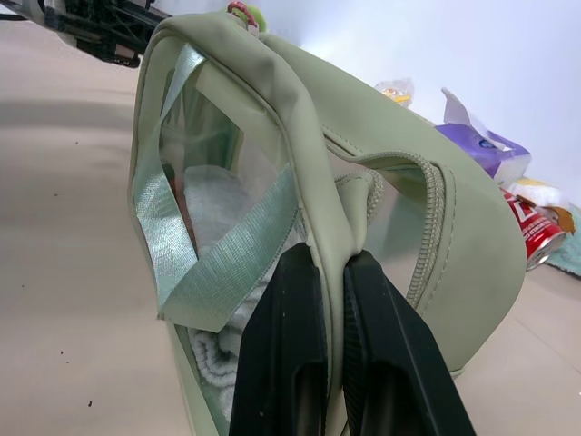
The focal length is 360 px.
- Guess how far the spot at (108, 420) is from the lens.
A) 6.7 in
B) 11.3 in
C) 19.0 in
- A
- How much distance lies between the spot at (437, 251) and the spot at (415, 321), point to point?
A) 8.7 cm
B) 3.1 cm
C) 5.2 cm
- B
